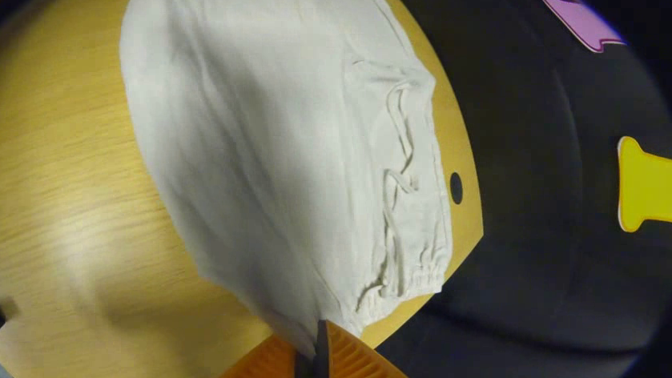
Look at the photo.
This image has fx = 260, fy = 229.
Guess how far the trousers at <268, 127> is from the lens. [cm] approx. 16.1 cm
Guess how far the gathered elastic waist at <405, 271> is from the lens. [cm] approx. 22.6 cm
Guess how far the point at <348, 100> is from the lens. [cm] approx. 22.1 cm
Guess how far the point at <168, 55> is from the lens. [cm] approx. 11.5 cm
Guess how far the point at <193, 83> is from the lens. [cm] approx. 12.6 cm
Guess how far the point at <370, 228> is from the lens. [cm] approx. 21.1 cm
